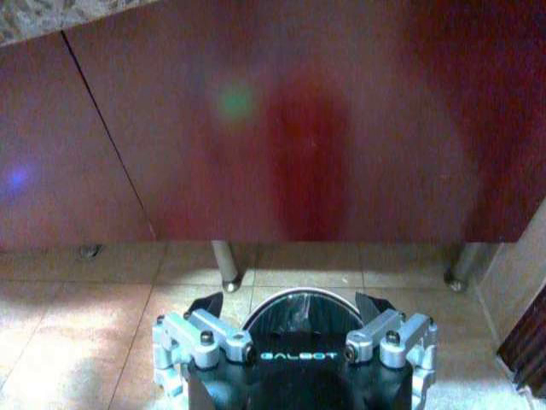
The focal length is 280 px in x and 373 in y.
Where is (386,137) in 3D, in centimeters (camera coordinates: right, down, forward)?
(17.5, -8.8, 43.6)

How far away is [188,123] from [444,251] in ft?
2.274

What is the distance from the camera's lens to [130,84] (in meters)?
0.423

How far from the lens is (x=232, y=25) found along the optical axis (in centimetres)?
36.9

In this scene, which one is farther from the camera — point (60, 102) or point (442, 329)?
point (442, 329)

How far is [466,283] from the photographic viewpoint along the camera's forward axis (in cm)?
66.8

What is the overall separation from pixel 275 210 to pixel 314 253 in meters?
0.262

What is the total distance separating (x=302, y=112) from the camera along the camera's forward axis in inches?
16.78

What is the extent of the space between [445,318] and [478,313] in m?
0.078

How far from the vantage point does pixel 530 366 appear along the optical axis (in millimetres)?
526

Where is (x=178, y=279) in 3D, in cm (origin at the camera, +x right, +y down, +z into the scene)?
(-25.0, 13.3, 71.7)

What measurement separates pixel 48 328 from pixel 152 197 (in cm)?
44.5

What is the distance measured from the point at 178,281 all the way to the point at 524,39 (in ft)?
2.417

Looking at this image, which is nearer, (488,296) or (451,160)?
(451,160)

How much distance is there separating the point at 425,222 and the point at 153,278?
0.654 meters

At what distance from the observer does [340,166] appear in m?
0.470

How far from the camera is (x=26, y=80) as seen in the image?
43.2 cm

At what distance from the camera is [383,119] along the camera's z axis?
421mm

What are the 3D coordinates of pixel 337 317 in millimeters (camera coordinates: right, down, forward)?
(89, 114, 398)

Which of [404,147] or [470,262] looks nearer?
[404,147]

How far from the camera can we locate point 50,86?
43.4 centimetres
